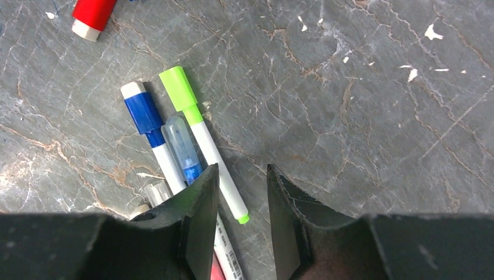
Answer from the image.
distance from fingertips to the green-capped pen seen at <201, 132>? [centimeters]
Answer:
3.4 centimetres.
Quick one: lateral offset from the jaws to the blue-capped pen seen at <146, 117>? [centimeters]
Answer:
5.8 centimetres to the left.
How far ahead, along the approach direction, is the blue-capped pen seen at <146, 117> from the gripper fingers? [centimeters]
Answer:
2.4 centimetres.
